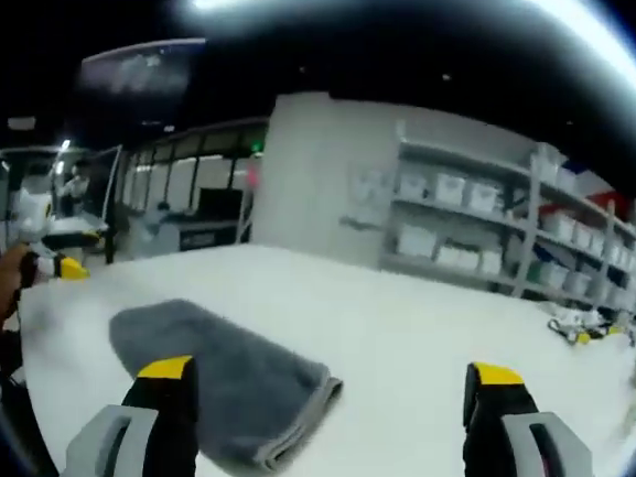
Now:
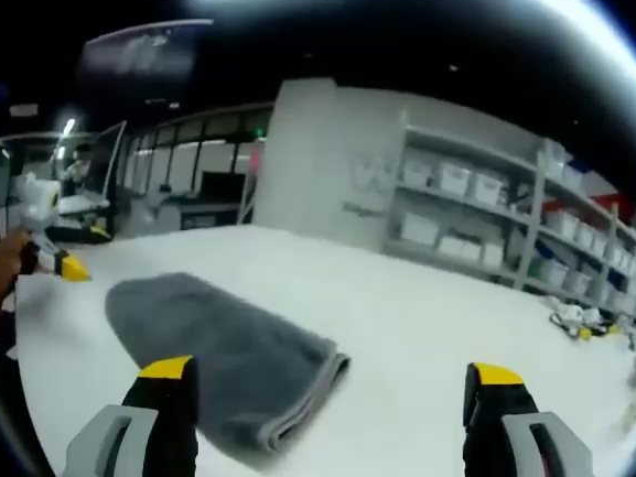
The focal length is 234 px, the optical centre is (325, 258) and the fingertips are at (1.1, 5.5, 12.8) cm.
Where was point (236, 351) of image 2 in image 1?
[232, 380]
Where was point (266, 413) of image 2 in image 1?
[262, 436]
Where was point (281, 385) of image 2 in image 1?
[276, 410]
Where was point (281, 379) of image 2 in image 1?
[276, 405]
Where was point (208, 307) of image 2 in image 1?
[206, 336]
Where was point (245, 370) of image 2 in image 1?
[242, 397]
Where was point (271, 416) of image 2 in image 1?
[267, 439]
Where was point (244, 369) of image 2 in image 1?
[241, 396]
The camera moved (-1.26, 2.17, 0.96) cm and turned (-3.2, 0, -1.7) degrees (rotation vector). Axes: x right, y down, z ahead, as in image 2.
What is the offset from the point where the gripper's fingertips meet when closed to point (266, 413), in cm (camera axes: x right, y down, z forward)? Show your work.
In image 1: (262, 436)
Lens distortion: too large to triangulate
Depth ≈ 15.8 cm
Right of the camera ≈ -4.9 cm
Down from the camera ≈ 12.8 cm
Offset = (right, down, depth) - fingertips = (-4.9, 12.8, 15.8) - (1.1, 5.5, 12.8) = (-6.0, 7.3, 3.0) cm
Is that point where the fingertips would close? no
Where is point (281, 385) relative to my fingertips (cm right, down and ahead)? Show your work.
In image 1: (276, 410)
Lens distortion: too large to triangulate
Depth ≈ 19.7 cm
Right of the camera ≈ -4.2 cm
Down from the camera ≈ 12.0 cm
Offset = (right, down, depth) - fingertips = (-4.2, 12.0, 19.7) - (1.1, 5.5, 12.8) = (-5.3, 6.5, 6.9) cm
Is that point where the fingertips would close? no
